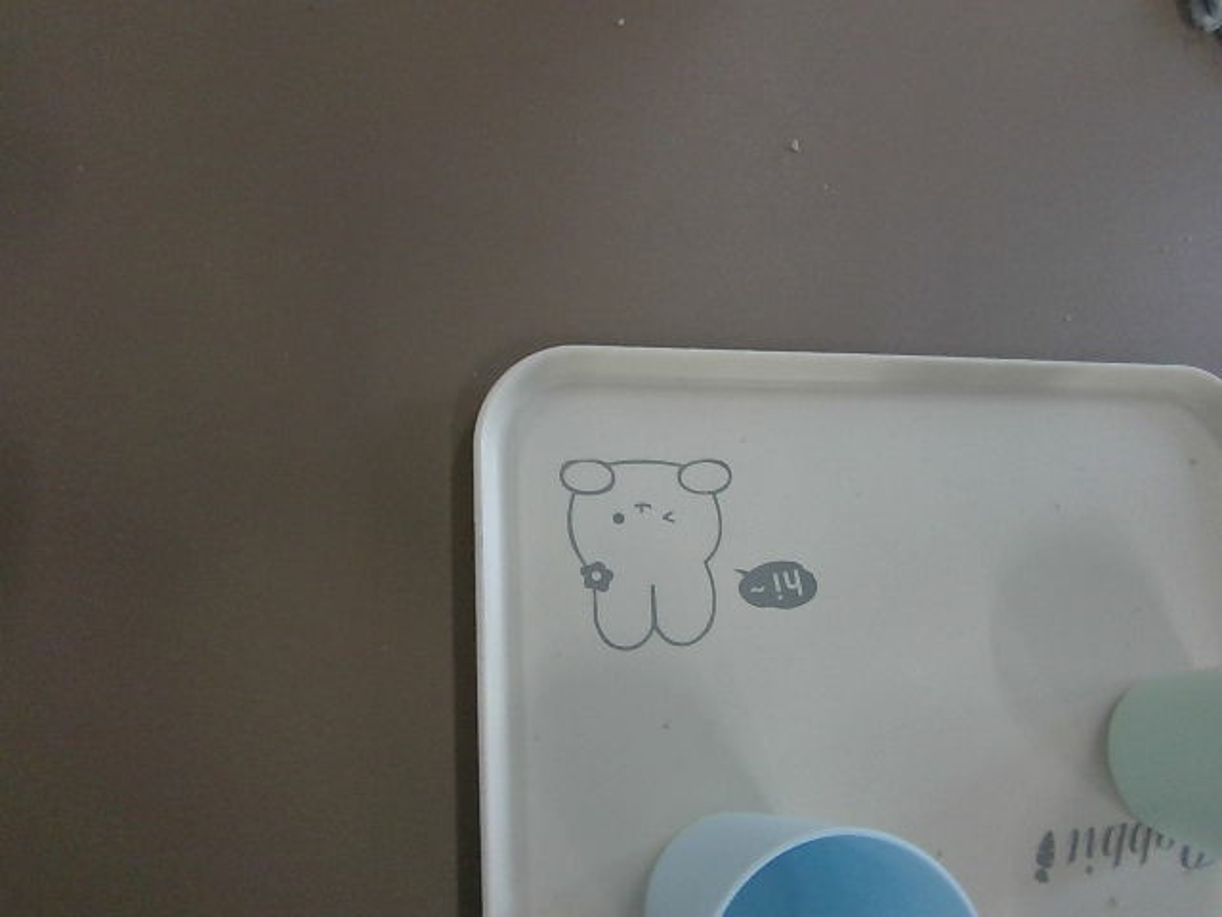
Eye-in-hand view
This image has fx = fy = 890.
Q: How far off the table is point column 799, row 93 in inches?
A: Approx. 0.0 inches.
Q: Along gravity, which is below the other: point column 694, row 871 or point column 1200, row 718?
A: Point column 694, row 871.
